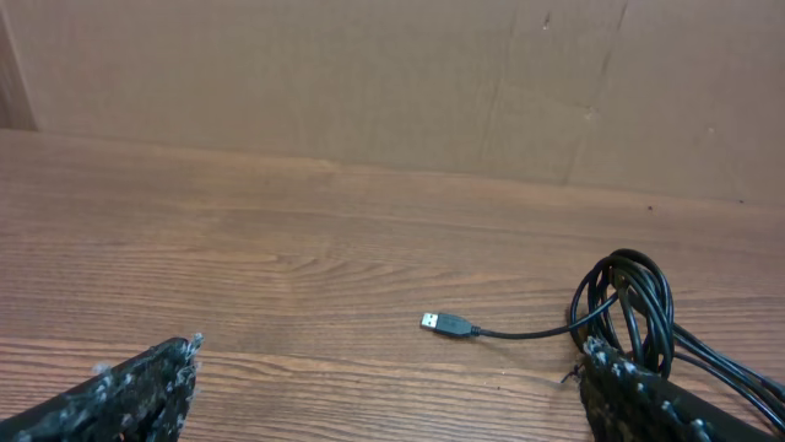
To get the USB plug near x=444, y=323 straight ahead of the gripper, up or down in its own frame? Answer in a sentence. It's down.
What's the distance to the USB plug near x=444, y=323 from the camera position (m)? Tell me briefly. Maybe 0.330 metres.
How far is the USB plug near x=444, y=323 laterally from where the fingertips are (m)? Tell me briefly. Close to 0.043 metres to the right.
